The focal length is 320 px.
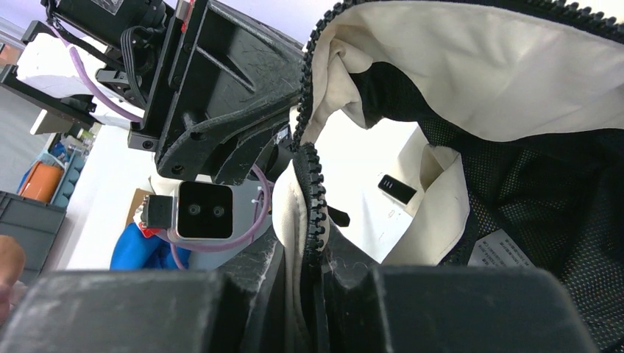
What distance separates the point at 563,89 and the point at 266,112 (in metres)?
0.116

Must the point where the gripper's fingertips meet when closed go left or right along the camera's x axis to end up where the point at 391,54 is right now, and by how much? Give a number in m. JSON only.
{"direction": "right", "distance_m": 0.037}

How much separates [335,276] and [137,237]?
27.44 inches

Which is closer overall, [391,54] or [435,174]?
[391,54]

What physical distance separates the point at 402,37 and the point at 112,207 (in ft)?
7.913

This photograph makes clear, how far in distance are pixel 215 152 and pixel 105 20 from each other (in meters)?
0.117

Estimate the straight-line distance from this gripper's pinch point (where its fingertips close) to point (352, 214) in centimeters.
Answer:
30.2

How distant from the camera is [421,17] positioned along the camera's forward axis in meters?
0.112

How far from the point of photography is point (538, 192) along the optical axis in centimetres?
28.3

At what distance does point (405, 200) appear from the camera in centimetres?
38.2

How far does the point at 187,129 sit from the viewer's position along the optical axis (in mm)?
166

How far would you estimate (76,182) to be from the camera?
209.4cm

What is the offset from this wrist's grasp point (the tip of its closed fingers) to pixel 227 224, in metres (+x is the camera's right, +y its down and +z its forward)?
(-0.058, 0.018, 0.089)

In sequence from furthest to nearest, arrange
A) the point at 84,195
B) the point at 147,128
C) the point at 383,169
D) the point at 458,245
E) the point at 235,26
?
the point at 84,195
the point at 383,169
the point at 458,245
the point at 147,128
the point at 235,26

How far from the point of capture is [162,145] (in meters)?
0.179

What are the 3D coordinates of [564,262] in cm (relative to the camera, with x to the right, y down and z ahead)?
(20.1, 6.8, 24.8)

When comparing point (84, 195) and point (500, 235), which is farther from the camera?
point (84, 195)

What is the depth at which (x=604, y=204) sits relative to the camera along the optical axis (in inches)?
9.47

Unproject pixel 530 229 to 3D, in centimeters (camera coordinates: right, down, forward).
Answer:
(19.8, 4.8, 28.3)

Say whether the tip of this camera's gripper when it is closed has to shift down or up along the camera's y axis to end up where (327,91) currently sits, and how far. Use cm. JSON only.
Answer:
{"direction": "up", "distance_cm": 5.2}

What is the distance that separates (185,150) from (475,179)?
0.902 ft

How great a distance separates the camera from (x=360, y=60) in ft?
0.444

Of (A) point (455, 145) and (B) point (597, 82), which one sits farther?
(A) point (455, 145)

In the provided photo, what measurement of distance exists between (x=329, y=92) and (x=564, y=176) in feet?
0.826

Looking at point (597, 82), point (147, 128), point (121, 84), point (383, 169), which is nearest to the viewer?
point (597, 82)

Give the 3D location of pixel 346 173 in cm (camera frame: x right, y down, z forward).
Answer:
(5.5, -0.4, 48.1)

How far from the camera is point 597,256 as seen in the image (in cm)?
23.5
